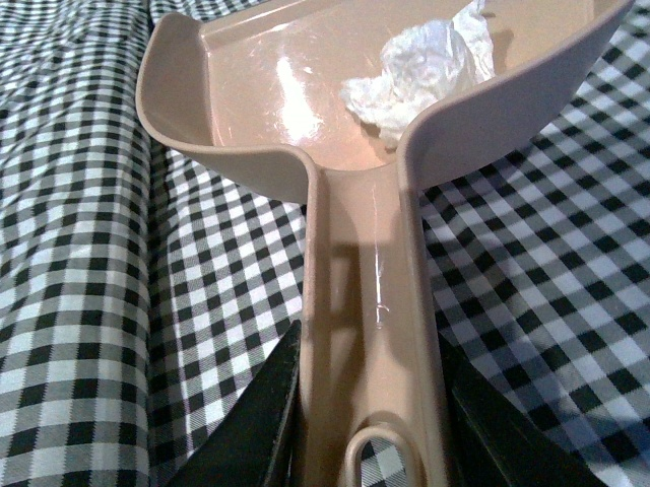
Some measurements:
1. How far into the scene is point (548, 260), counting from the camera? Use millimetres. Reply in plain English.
Point (548, 260) has a depth from the camera of 224 mm.
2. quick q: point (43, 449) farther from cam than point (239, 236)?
no
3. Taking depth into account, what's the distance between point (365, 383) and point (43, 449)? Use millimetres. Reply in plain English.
From point (365, 383) to point (43, 449) it is 156 mm.
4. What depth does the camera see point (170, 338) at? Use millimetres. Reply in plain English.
The estimated depth of point (170, 338) from the camera is 265 mm.
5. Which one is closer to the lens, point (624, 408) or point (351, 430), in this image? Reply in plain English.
Point (624, 408) and point (351, 430) differ in depth, and the closer of them is point (351, 430).
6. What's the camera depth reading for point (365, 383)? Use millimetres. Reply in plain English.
The camera sees point (365, 383) at a depth of 92 mm.
